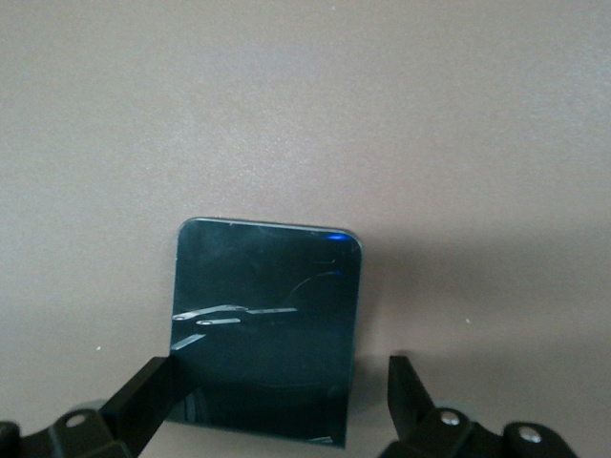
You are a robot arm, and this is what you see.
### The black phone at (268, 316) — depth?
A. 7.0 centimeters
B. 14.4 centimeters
B. 14.4 centimeters

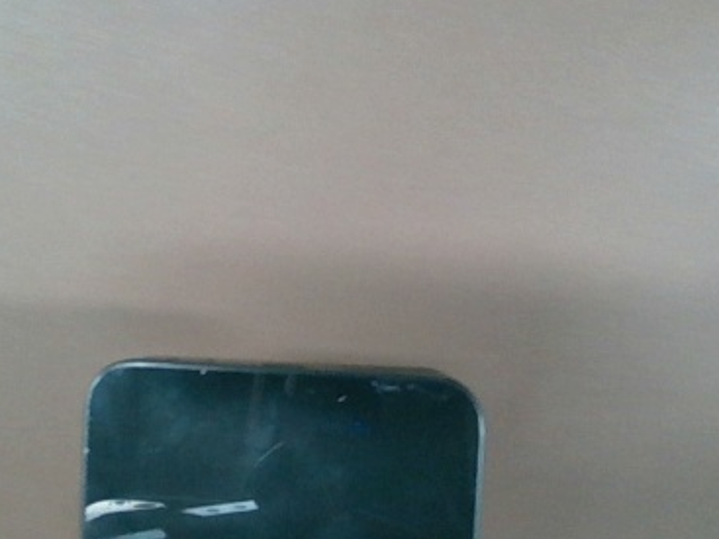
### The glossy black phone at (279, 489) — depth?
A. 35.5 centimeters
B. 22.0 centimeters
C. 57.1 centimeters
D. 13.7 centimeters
D. 13.7 centimeters

